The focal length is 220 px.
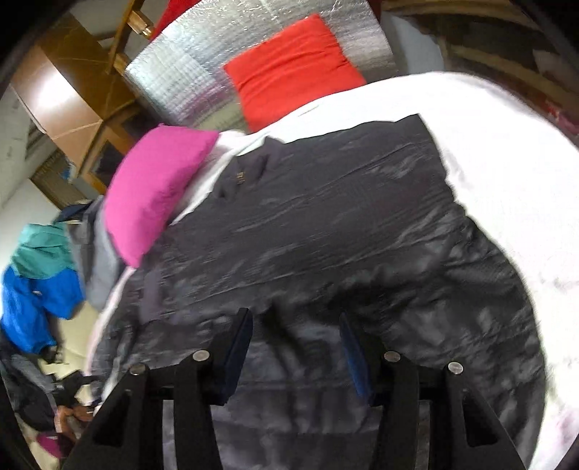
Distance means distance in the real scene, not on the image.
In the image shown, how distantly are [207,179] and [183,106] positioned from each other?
1.941 ft

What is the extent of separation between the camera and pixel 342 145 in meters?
0.246

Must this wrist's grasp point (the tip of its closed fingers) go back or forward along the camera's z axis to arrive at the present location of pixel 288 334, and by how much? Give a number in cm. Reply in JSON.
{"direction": "forward", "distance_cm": 2.4}

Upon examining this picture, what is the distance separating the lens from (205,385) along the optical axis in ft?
0.211

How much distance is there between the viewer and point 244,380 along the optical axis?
146 mm

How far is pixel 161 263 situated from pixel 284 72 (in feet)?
2.076

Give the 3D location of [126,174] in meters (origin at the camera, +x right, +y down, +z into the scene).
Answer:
(-0.445, -0.214, 0.441)

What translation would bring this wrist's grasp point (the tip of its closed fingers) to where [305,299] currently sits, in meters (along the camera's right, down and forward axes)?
(0.008, -0.003, 0.036)

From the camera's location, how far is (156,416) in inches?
2.01

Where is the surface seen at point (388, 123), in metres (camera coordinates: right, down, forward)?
(0.116, -0.160, 0.219)

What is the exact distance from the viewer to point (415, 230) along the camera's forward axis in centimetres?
13.6

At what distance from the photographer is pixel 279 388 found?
131mm

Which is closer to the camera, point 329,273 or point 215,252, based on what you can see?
point 329,273

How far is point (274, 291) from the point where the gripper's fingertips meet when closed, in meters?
0.057

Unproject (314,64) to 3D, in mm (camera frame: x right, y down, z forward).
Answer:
(63, -566, 477)

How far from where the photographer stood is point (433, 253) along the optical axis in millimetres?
123

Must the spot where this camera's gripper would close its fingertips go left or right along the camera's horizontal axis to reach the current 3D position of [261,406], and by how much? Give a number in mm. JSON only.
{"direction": "left", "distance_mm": 23}

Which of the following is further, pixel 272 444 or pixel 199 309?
pixel 199 309

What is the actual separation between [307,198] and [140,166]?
462mm

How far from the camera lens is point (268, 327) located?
0.545ft

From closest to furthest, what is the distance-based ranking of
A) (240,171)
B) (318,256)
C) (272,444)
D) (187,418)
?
1. (187,418)
2. (272,444)
3. (318,256)
4. (240,171)

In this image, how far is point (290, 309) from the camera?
0.166m

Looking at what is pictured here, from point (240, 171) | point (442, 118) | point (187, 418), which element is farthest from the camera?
point (240, 171)

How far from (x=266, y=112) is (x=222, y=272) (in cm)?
54.8

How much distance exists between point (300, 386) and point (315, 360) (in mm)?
21

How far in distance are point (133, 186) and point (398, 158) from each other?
1.776 feet

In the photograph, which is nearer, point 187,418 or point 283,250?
point 187,418
